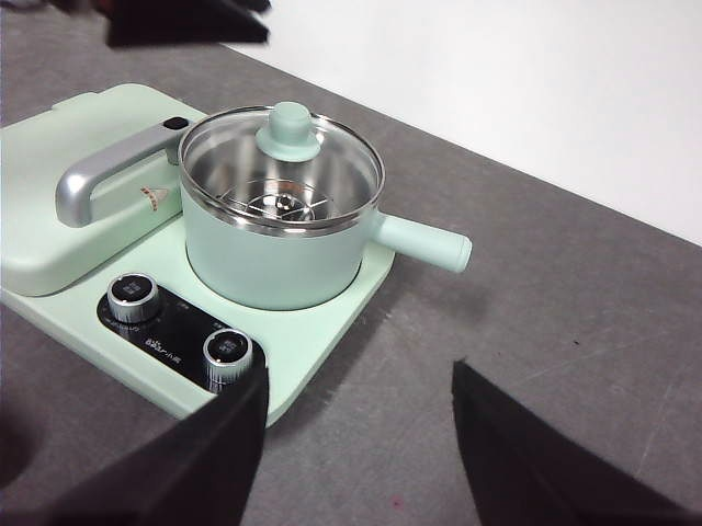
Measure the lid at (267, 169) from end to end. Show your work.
Actual size: about 15.3 cm
Endpoints: (183, 169), (383, 169)
Apparent size = 383 - 183 = 200 px
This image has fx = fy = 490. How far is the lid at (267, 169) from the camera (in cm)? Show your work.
Distance from the camera = focal length * actual size / apparent size = 490 * 15.3 / 200 = 37.5 cm
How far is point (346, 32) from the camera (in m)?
0.750
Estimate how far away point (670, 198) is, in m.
0.669
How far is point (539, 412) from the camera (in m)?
0.437
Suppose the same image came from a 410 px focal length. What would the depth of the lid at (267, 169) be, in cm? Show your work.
Distance from the camera = focal length * actual size / apparent size = 410 * 15.3 / 200 = 31.4 cm
